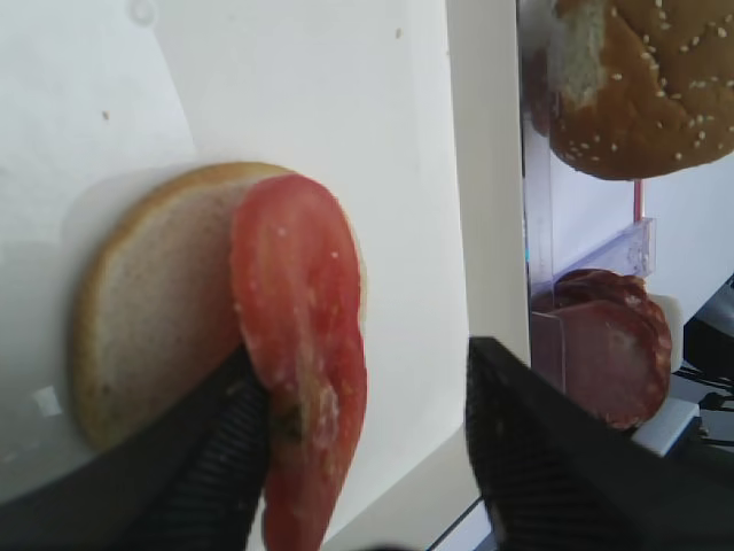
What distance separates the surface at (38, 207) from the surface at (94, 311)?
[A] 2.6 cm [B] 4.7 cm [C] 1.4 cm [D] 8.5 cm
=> [A]
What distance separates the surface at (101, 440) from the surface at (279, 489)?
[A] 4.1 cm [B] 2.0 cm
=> [A]
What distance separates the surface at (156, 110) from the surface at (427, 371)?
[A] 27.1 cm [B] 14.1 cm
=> [B]
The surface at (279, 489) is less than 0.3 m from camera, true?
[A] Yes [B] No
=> [A]
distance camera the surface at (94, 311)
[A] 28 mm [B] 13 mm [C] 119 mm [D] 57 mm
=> [C]
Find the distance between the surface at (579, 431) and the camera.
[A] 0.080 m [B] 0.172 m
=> [A]
